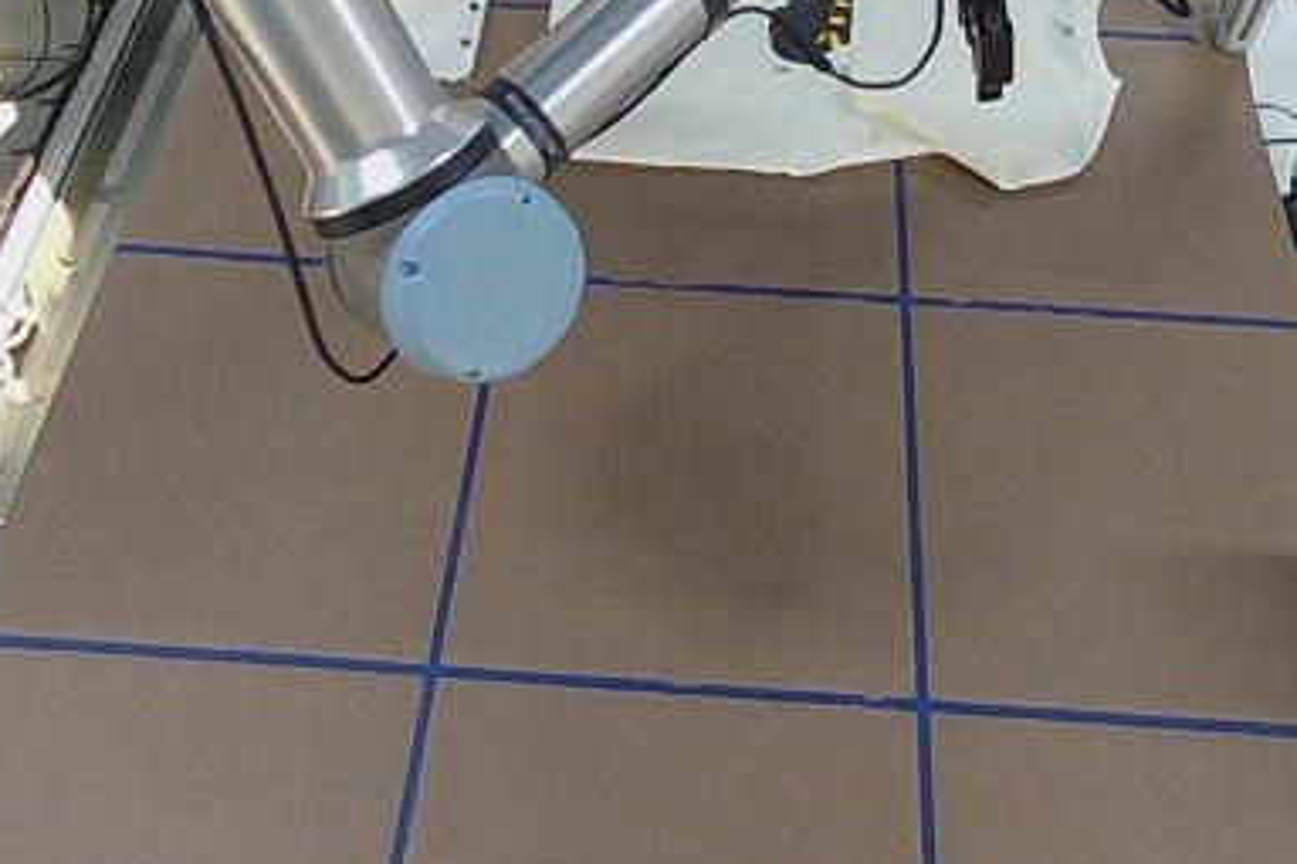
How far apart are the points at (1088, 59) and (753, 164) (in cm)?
42.5
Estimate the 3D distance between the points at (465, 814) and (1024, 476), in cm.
55.8
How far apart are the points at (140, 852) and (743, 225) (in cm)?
77.5
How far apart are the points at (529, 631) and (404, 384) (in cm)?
27.7
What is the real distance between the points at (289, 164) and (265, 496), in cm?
40.1
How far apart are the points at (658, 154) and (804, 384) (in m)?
0.32
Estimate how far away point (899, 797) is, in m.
0.97
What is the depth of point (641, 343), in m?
1.21
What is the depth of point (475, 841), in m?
0.95
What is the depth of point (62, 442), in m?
1.15
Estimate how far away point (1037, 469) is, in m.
1.13
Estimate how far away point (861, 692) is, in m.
1.01
